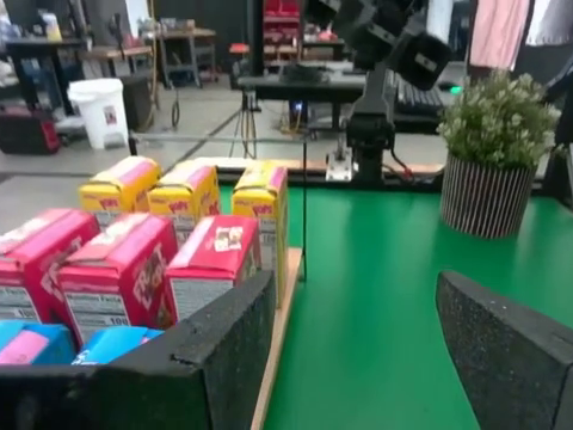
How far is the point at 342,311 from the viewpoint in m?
0.438

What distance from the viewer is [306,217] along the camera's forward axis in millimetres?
649

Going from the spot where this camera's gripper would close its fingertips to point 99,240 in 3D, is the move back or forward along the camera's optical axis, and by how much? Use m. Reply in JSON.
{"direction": "forward", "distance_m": 0.146}

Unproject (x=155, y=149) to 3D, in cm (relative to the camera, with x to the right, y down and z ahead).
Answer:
(-124.6, -62.5, 384.6)

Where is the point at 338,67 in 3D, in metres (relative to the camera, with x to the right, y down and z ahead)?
(0.174, -0.489, 1.276)

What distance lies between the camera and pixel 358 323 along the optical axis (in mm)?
420

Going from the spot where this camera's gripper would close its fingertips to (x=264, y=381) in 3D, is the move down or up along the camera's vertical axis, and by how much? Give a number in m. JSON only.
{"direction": "down", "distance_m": 0.109}

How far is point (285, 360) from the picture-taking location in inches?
14.89

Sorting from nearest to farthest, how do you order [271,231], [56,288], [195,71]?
[56,288], [271,231], [195,71]

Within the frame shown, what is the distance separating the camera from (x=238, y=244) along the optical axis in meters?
0.251

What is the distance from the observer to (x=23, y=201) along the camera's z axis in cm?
294.1

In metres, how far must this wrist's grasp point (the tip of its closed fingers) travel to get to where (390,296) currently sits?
0.372

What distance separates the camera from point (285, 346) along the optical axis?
393 millimetres

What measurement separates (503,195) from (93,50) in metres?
5.135

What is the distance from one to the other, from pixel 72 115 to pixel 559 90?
455.4cm

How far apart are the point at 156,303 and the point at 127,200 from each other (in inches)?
4.73

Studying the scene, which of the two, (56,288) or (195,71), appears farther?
(195,71)

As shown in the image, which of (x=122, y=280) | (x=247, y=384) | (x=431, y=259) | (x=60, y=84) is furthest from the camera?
(x=60, y=84)

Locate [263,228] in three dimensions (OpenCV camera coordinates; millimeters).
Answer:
(-19, 12, 338)

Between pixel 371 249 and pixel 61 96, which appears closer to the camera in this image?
pixel 371 249

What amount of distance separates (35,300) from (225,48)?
5.987m

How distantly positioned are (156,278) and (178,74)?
6.043 metres

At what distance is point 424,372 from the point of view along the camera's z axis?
354mm

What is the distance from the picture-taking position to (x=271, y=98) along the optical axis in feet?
3.885

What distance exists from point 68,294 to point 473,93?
0.536 metres

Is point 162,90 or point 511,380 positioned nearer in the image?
point 511,380

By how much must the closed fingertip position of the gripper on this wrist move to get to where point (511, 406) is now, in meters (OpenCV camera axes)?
(0.022, 0.016, -0.040)
